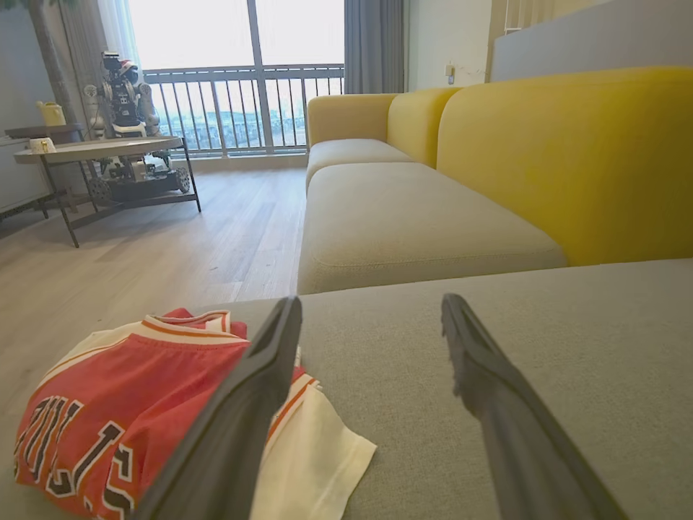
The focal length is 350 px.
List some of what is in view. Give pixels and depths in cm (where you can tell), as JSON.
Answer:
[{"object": "balcony window", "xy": [231, 44]}, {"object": "low table", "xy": [102, 148], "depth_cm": 177.7}]

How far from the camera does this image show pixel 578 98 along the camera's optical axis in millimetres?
747

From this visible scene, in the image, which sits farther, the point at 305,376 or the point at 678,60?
the point at 678,60

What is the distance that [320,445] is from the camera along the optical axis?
0.828ft

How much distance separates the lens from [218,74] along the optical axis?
3605 mm

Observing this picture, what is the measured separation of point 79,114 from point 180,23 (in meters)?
1.325

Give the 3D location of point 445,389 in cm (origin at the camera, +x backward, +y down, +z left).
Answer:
(-30.6, 11.6, -8.9)

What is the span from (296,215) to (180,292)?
3.182 feet

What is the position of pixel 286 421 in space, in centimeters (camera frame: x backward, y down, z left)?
(-27.3, 12.6, 4.7)

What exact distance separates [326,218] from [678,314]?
0.714m

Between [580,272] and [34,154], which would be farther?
[34,154]

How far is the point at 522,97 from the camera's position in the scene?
3.192 ft

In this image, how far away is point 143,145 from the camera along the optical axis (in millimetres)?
1885

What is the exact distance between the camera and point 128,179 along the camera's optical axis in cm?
264.0

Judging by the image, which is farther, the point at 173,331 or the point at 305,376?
the point at 305,376

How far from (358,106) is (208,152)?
1.912 m

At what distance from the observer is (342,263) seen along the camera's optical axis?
2.309 ft

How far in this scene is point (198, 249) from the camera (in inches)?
68.52
